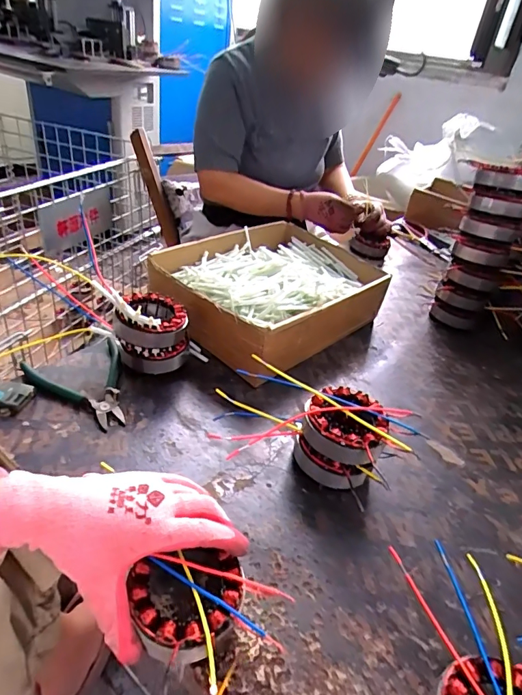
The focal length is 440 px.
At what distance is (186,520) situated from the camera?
332 millimetres

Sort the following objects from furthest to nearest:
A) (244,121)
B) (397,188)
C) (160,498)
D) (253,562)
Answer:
(397,188) > (244,121) > (253,562) > (160,498)

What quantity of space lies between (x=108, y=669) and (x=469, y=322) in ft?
2.634

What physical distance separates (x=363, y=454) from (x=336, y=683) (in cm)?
17.9

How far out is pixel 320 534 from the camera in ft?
1.374

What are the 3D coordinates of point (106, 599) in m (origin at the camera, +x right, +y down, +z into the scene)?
(-0.106, 0.173, 0.303)

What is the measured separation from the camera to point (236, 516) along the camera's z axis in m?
0.419

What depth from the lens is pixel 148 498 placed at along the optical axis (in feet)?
1.076

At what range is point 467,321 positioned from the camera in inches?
31.31

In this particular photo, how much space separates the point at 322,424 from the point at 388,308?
0.429 m

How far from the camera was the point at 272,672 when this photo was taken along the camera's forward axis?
1.057 feet

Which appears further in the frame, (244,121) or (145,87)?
(145,87)

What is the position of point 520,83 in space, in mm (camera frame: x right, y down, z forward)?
(974, -992, 1660)

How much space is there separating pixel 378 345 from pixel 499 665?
1.475ft

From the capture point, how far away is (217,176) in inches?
39.32

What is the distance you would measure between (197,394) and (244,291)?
155 mm

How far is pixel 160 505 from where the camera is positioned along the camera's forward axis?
1.074 feet

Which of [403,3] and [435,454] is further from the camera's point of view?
[403,3]

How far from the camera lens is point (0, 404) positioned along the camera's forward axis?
0.481m

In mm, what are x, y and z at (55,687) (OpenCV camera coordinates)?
(-273, 452, 588)

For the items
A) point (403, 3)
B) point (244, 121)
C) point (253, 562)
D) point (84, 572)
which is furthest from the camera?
point (403, 3)

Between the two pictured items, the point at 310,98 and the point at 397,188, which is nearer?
the point at 310,98

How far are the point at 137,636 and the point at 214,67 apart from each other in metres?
1.027
